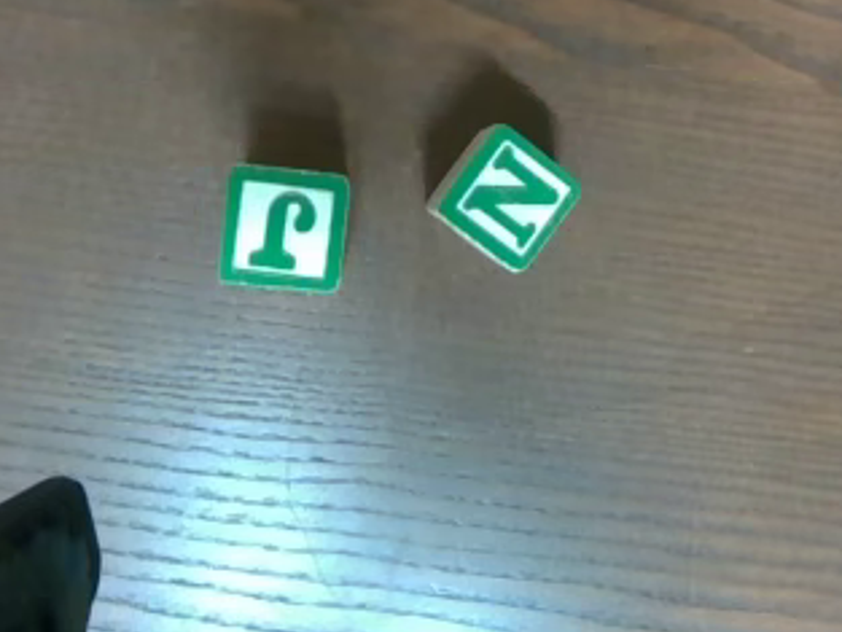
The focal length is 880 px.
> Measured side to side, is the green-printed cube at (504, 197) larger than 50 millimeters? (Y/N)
N
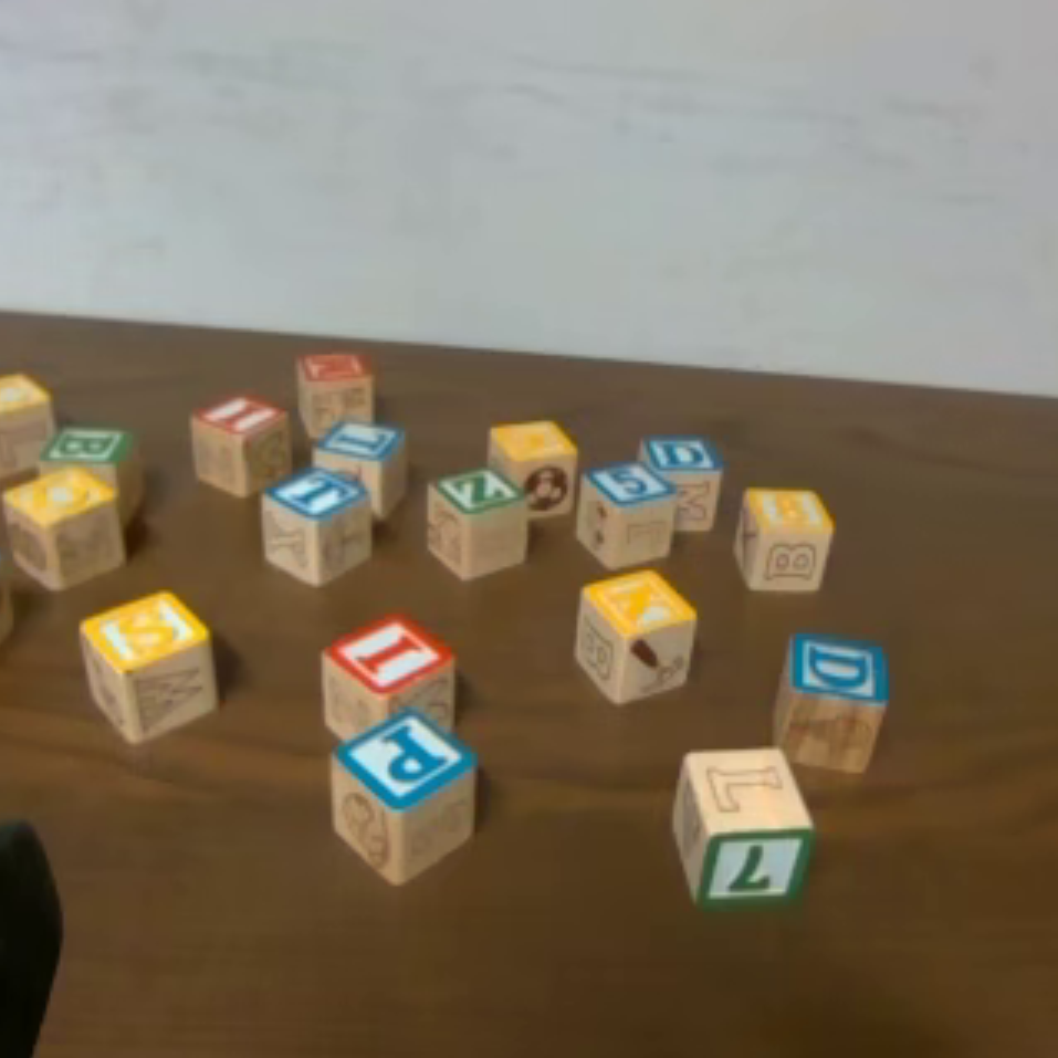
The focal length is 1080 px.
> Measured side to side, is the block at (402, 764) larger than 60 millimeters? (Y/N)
N
